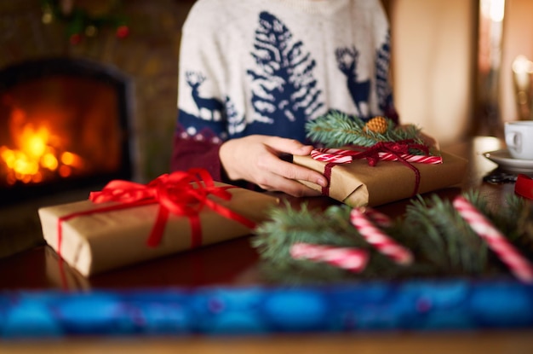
### Distance of the small gift package @ (151, 220) from the lens (inches)?
27.7

### How much distance separates the camera from the striped candy cane @ (384, 157) (inches)?
34.8

### What depth would a depth sensor at the camera report for the green fir sprig @ (355, 131) (inches)?
36.6

### What distance is the red ribbon bow @ (168, 200) from the camera at (inches)?
28.5

### Which of the surface at (178, 182) and the surface at (209, 69) is the camera farther from?
surface at (209, 69)

### Report the depth value at the surface at (299, 259). I need it in inches.
24.6

### Can you tell if the surface at (189, 152) is more than 100 inches away from the camera? Write 1 for yes and 0 for no.
0

### Checking: how far is the green fir sprig @ (355, 131) from the small gift package @ (151, 220) (inches)?
13.0

